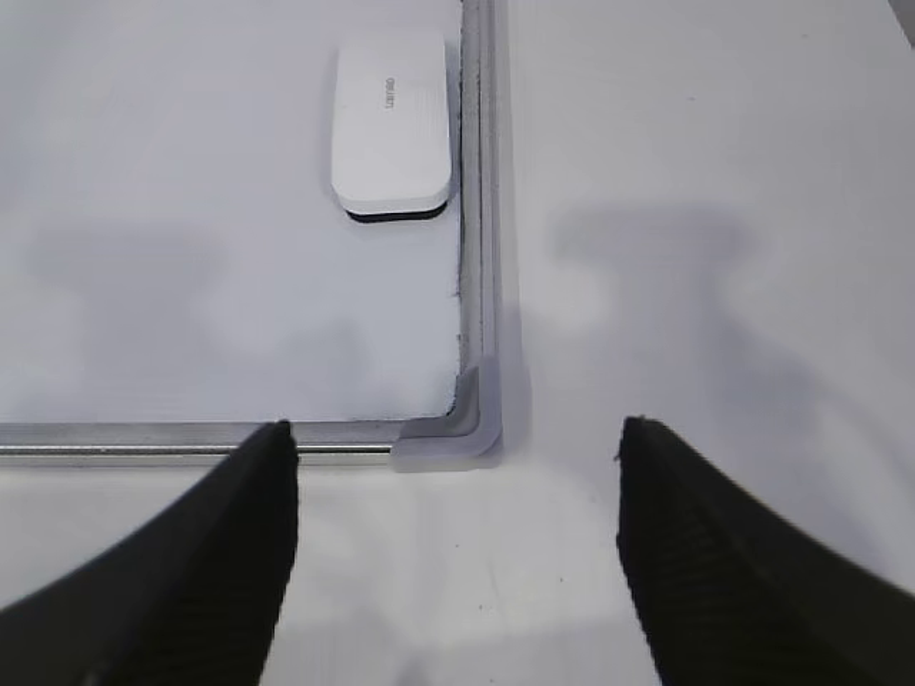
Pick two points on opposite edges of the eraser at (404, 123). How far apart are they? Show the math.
Actual span ≈ 6.1 cm
Edges: (332, 127), (449, 122)
Apparent span = √((449 − 332)² + (127 − 122)²) = 117 px
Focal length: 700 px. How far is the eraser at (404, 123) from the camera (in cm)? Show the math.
Distance from the camera = focal length × actual span ÷ apparent span = 700 × 6.1 ÷ 117 = 36.5 cm
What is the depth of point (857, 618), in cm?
6.8
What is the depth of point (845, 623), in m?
0.067
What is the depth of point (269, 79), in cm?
41.8
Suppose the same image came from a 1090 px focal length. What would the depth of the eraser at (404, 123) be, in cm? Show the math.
Distance from the camera = focal length × actual span ÷ apparent span = 1090 × 6.1 ÷ 117 = 56.8 cm
